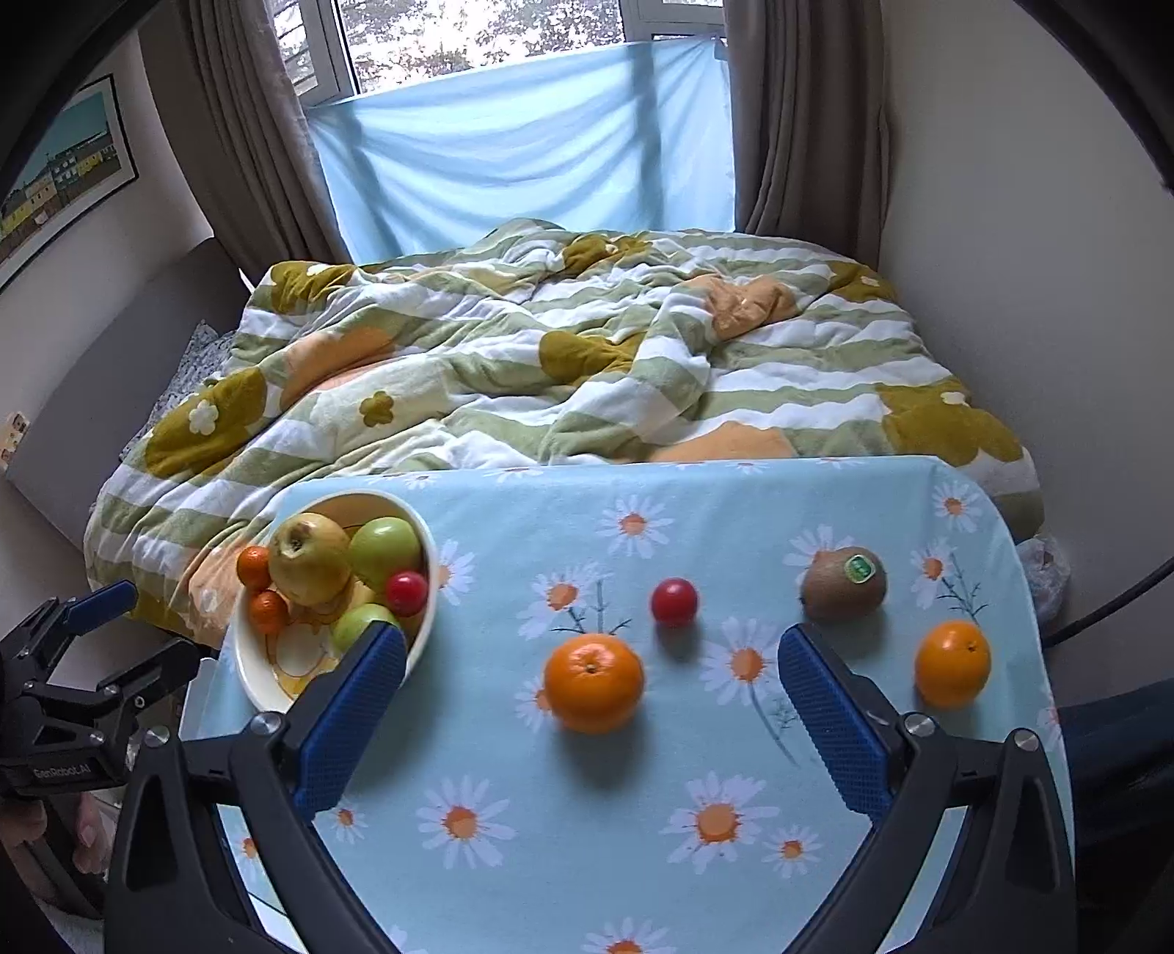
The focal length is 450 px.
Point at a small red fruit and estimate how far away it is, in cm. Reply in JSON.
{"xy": [674, 597], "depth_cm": 27.2}
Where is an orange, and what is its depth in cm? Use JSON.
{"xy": [593, 677], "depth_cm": 22.8}
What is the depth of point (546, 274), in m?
0.968
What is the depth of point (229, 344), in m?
0.956
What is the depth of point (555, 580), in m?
0.317
